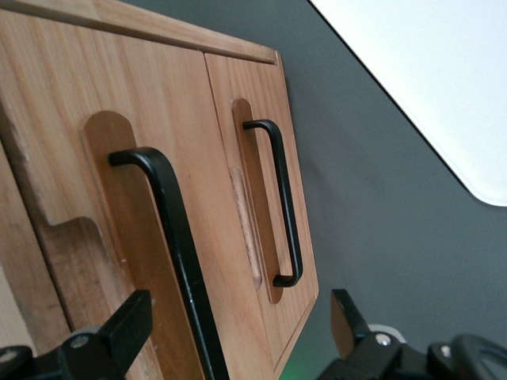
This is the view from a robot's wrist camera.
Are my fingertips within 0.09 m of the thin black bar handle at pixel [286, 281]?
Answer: no
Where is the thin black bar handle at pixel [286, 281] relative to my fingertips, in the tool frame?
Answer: right by 0.039 m, down by 0.062 m, forward by 0.156 m
